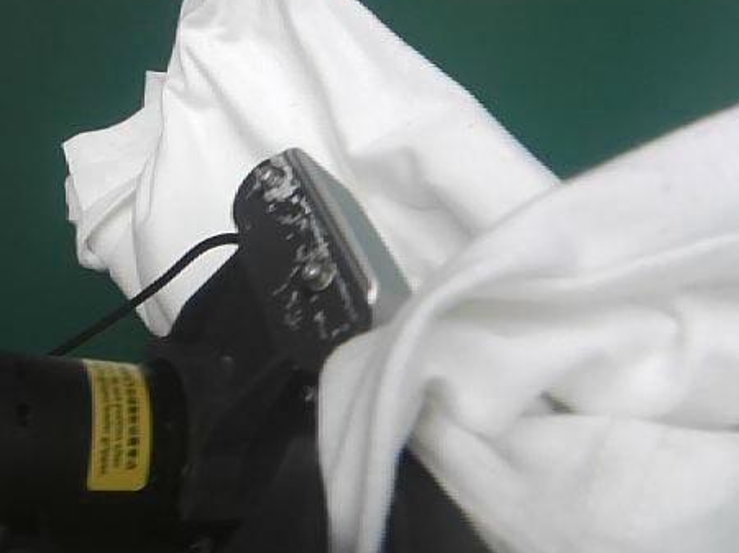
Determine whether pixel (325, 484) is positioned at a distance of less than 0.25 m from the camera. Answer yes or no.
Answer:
yes
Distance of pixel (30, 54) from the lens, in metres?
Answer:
Estimated at 0.510 m.
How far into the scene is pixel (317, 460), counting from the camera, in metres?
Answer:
It's 0.108 m away.
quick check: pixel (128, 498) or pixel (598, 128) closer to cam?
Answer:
Pixel (128, 498) is closer to the camera.
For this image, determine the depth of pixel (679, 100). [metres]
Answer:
0.323 m.
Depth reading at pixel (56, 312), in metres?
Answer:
0.453 m from the camera.
